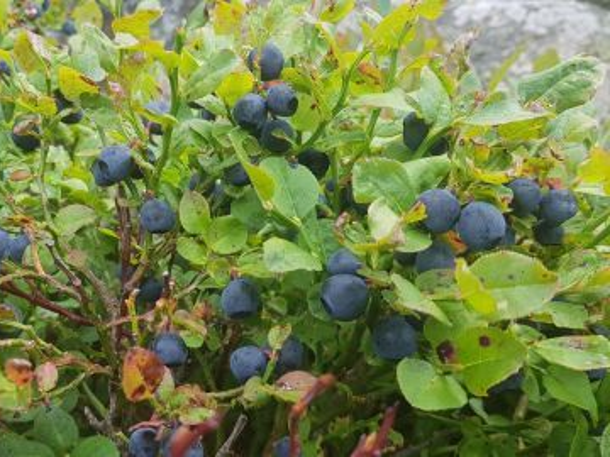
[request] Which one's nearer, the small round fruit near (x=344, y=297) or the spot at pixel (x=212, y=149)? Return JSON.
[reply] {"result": "small round fruit near (x=344, y=297)"}
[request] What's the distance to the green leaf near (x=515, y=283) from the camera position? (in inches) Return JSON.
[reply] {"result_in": 9.0}
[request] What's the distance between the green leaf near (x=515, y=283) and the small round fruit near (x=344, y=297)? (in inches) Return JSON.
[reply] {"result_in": 1.1}
